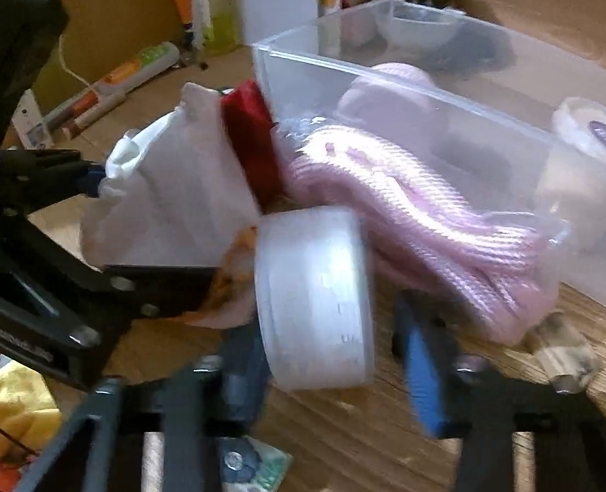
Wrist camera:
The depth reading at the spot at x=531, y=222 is 8.2 centimetres.
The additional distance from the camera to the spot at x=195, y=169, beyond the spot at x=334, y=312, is 4.9 centimetres.
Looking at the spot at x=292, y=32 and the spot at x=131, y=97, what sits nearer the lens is the spot at x=292, y=32.
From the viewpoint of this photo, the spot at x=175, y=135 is 13.8 centimetres away.
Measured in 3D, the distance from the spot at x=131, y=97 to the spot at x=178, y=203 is 28.2 centimetres.
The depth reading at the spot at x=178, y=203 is 14.0 centimetres.
